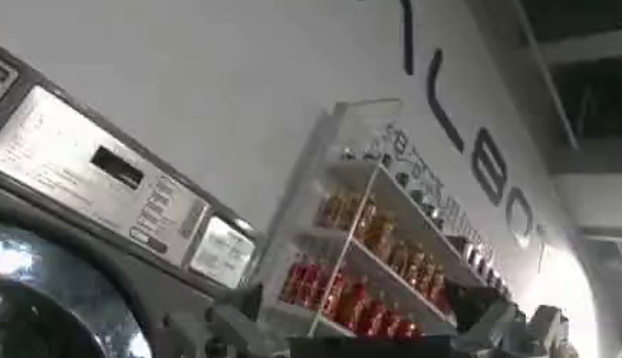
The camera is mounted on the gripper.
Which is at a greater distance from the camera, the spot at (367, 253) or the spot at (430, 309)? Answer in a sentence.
I think the spot at (430, 309).
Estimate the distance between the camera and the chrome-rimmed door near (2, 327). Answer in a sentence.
It's 0.58 metres away.
